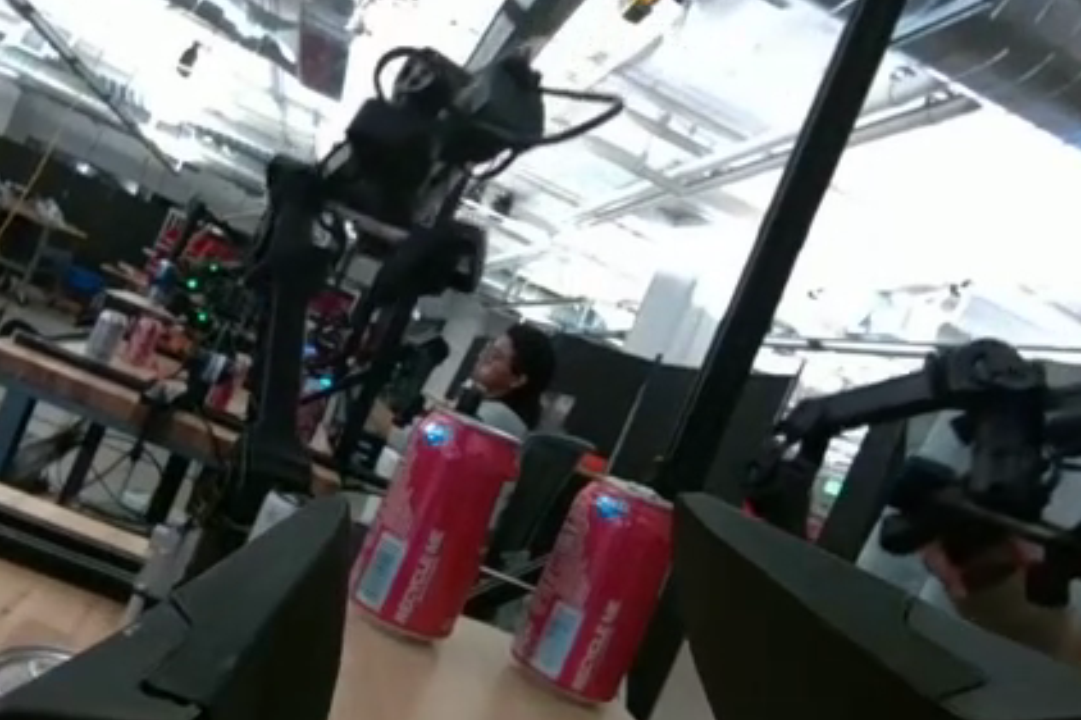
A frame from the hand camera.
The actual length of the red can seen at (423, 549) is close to 0.12 metres.
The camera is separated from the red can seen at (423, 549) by 0.45 metres.
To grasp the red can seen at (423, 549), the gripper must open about 0.06 metres.
